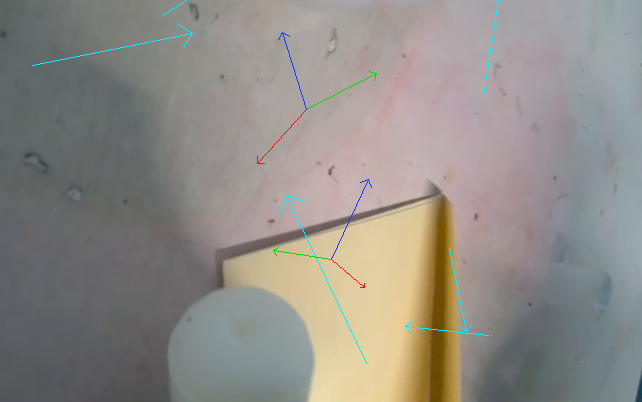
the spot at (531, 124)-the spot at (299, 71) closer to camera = The spot at (299, 71)
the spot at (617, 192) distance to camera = 38.0 cm
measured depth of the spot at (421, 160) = 16.6 cm
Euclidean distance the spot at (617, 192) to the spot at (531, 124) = 19.0 cm
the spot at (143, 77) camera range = 8.1 cm
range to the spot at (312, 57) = 11.8 cm
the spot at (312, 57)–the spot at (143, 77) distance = 5.4 cm
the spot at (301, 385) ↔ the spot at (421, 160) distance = 11.8 cm
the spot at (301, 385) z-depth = 6.4 cm
